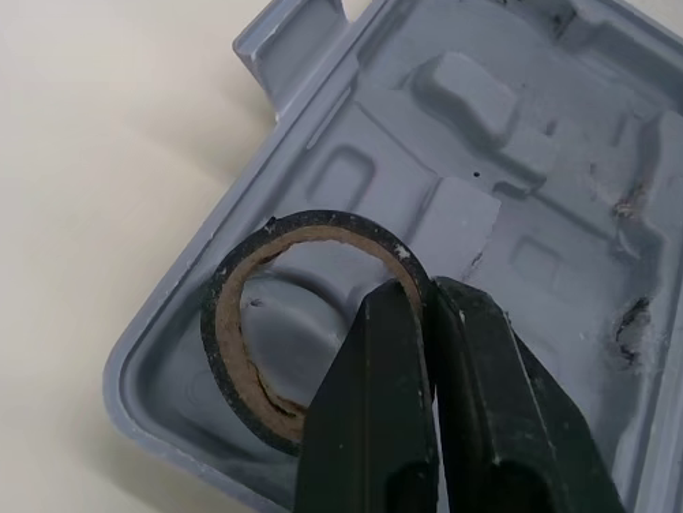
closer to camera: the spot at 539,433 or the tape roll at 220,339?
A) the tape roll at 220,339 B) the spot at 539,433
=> B) the spot at 539,433
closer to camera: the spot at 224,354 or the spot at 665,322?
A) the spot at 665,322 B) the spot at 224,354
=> B) the spot at 224,354
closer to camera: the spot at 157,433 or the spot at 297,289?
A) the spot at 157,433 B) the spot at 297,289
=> A) the spot at 157,433
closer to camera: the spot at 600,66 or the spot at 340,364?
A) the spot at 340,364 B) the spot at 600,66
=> A) the spot at 340,364
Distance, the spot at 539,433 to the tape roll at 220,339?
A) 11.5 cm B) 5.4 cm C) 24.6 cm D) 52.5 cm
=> B) 5.4 cm
